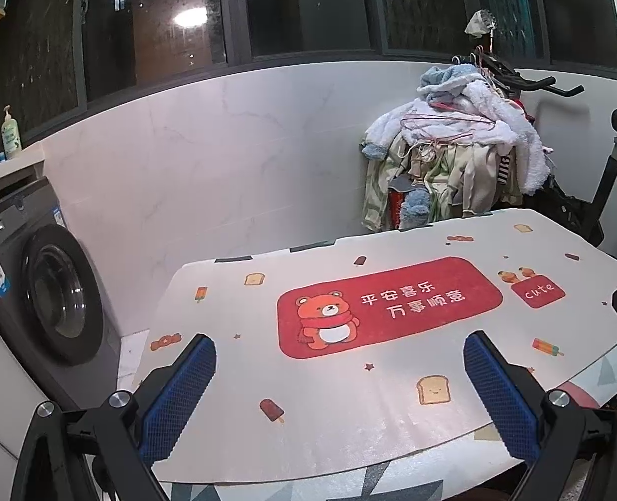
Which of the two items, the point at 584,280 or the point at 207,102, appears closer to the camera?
the point at 584,280

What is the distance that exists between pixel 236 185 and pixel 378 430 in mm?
1109

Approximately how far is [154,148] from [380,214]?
99.9 cm

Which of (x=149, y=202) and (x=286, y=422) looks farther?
(x=149, y=202)

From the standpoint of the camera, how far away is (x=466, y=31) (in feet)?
4.375

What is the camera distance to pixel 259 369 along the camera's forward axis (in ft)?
1.352

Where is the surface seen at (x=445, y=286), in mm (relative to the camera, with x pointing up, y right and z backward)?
(-65, 241, -506)

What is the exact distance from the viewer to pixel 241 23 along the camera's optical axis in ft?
3.495

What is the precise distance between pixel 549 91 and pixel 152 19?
190.8 cm

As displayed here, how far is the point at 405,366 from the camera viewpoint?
14.71 inches

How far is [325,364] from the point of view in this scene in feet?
1.328

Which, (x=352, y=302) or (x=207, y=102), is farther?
(x=207, y=102)

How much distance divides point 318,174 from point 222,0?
3.122ft

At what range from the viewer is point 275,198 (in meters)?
1.312

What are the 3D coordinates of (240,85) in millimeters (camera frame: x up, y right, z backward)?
(644, -279, -1067)

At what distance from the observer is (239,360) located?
1.417ft

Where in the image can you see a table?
(339, 414)

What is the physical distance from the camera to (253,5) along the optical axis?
1061 mm
